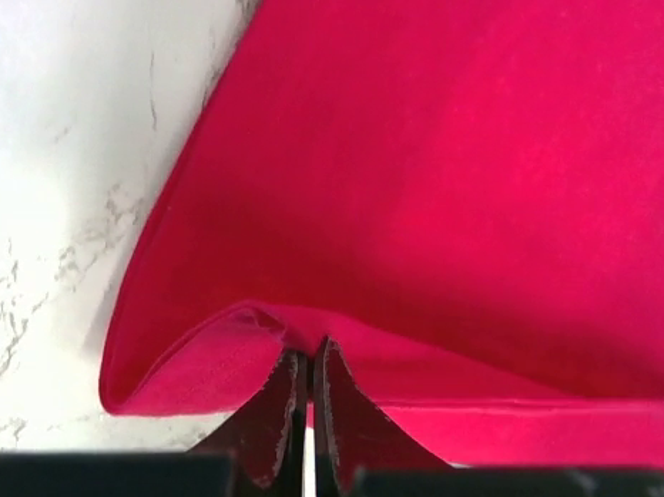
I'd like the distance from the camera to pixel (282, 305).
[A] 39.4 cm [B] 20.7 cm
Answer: [B]
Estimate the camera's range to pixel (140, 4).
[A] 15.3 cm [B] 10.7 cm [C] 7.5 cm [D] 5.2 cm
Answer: [A]
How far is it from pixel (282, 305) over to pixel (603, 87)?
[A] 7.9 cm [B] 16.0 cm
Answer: [B]
